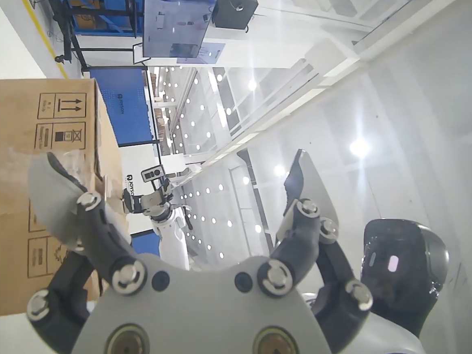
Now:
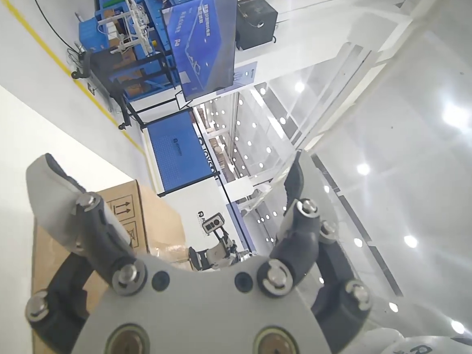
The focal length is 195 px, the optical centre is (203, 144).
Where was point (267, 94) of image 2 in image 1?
[222, 81]
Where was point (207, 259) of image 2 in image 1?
[141, 204]
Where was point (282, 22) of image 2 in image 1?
[258, 15]
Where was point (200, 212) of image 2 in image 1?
[129, 176]
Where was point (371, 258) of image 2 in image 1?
[264, 242]
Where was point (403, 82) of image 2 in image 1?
[331, 109]
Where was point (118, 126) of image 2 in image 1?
[55, 57]
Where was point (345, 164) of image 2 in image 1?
[267, 163]
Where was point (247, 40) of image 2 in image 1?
[223, 18]
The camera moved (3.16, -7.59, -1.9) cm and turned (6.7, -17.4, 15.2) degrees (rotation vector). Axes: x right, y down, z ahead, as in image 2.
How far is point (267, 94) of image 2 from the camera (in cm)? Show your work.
Same point in image 1: (222, 81)
Lens distortion: small
Corrected for the turn = (222, 81) rotated by (-6.7, 17.4, -15.2) degrees = (268, 91)
Disparity in y = 91 - 94 = -3 px, too small to triangulate
Depth ≈ 569.7 cm
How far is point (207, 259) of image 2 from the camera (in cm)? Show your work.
Same point in image 1: (141, 204)
Lens distortion: small
Corrected for the turn = (141, 204) rotated by (-6.7, 17.4, -15.2) degrees = (221, 234)
Disparity in y = 234 - 259 = -25 px
Pixels from centre = 234 - 144 = 90 px
Depth = (focal length · move down - pixels from centre · move ahead) / disparity = (195 · (-7.59) - 90 · (-1.9)) / (-25) = (-1480.05 - (-171)) / (-25) = -1309.05 / (-25) = 52.4 cm
